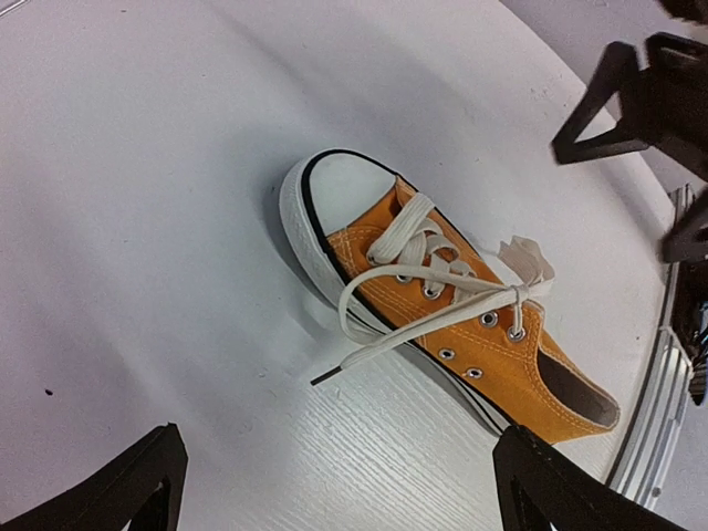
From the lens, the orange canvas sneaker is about 7.1 inches away.
